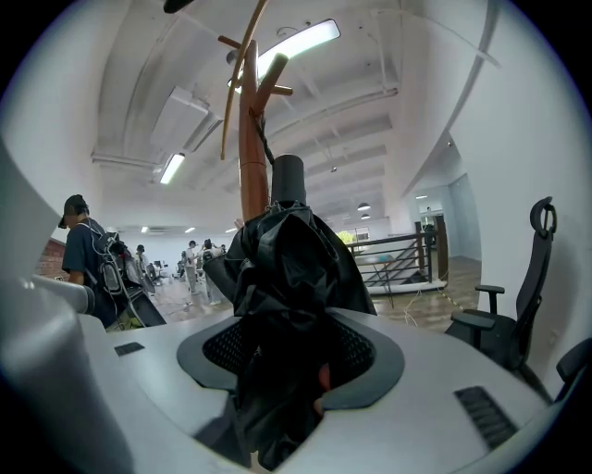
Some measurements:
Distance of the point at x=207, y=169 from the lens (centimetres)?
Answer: Around 302.5 cm.
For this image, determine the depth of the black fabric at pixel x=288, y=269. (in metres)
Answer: Around 0.087 m.
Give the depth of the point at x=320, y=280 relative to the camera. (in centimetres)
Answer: Around 9.1 cm.
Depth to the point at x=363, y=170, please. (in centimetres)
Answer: Around 390.4 cm.
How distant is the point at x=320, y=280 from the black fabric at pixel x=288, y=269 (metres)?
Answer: Around 0.023 m.
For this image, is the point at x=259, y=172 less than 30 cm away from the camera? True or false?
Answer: True.
